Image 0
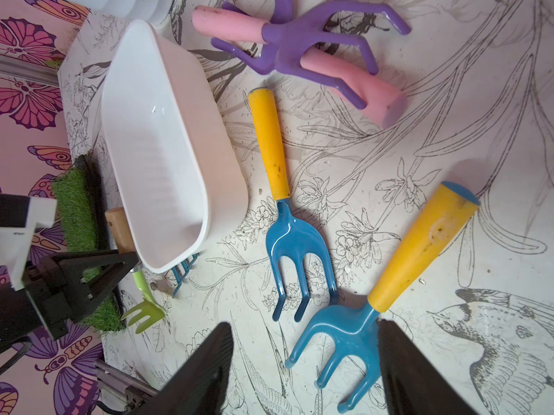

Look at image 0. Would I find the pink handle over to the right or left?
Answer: right
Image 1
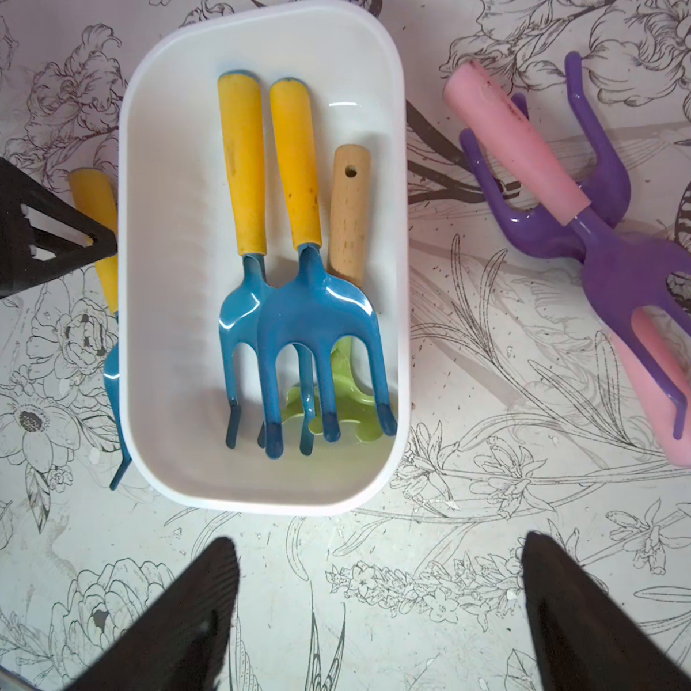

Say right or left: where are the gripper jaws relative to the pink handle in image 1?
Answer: left
